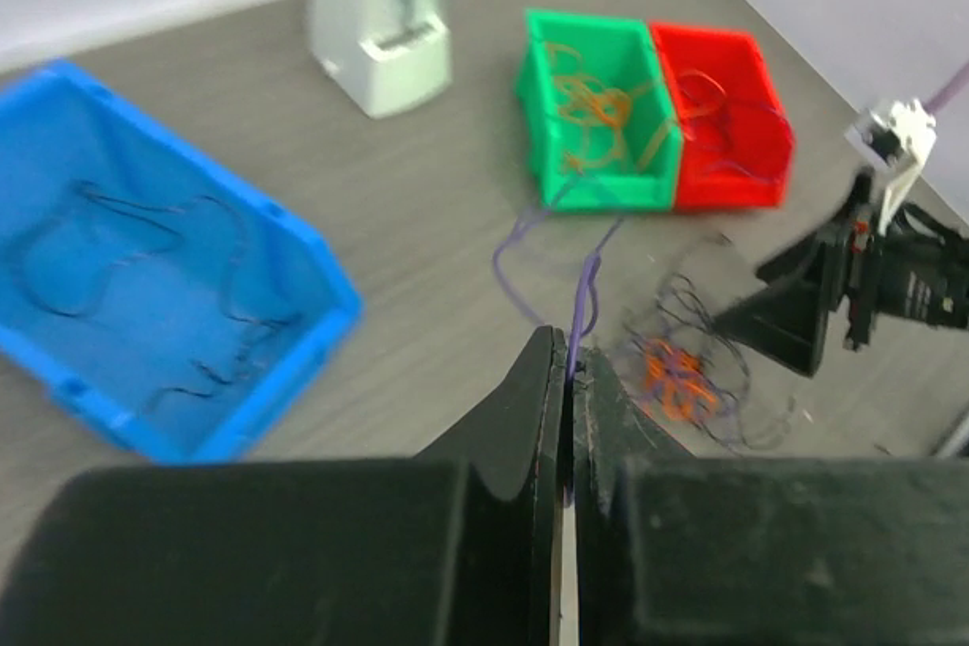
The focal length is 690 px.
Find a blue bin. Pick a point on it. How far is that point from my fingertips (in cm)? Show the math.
Where the fingertips would meet: at (568, 352), depth ≈ 14.9 cm
Blue bin: at (105, 254), depth ≈ 48.3 cm
Forward = object depth - fingertip depth = 48.3 - 14.9 = 33.4 cm
Right of the fingertips ≈ -33.7 cm
Down from the fingertips ≈ -2.8 cm
Distance = √(forward² + right² + down²) = √(33.4² + (-33.7)² + (-2.8)²) = 47.5 cm
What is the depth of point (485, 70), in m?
0.677
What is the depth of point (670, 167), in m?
0.607
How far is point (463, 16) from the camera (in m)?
0.703
